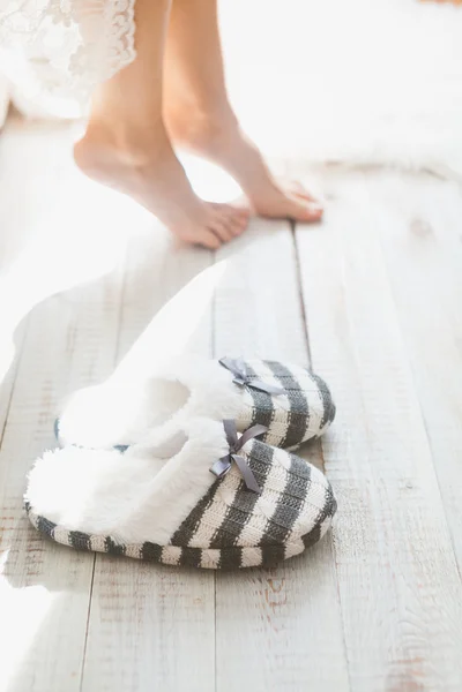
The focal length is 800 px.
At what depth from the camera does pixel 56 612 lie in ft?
2.90

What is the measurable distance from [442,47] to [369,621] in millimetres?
1125

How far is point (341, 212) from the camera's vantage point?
145cm

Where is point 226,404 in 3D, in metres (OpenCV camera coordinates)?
(0.00, 0.07, 0.97)

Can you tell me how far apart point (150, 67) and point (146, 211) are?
321mm

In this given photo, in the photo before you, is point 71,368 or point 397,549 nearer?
point 397,549

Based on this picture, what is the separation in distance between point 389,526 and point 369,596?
102 mm

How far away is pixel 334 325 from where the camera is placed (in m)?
1.24

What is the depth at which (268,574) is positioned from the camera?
917 millimetres

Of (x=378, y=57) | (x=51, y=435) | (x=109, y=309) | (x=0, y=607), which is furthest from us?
(x=378, y=57)

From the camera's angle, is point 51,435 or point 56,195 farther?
point 56,195

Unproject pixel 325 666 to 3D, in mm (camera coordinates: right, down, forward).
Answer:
(99, 337, 836)

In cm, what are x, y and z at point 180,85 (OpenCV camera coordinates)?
(-8, -44, 135)

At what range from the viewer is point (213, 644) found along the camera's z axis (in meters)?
0.85

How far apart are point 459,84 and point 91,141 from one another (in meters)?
0.75

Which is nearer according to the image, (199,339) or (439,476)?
(439,476)

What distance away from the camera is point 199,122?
1.38m

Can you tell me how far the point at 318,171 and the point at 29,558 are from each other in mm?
935

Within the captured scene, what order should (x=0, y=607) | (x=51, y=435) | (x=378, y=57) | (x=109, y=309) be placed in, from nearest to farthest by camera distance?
(x=0, y=607)
(x=51, y=435)
(x=109, y=309)
(x=378, y=57)

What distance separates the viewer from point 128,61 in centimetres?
110

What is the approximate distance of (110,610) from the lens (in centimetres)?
88

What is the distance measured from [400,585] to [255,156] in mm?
796

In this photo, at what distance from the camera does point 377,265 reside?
4.40 feet
